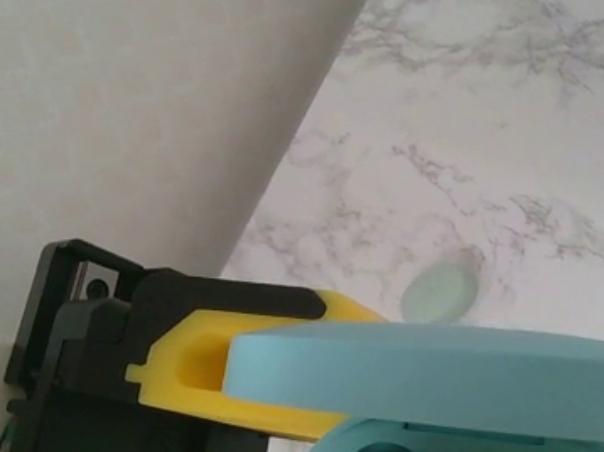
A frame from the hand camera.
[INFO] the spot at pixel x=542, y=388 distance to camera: 6.7 centimetres.
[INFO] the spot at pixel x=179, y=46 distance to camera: 68.7 centimetres.
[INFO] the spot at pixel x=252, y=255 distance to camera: 70.1 centimetres.
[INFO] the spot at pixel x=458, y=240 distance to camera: 53.0 centimetres.
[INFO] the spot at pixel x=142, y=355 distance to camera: 14.3 centimetres.
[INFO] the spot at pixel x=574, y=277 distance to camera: 45.0 centimetres.
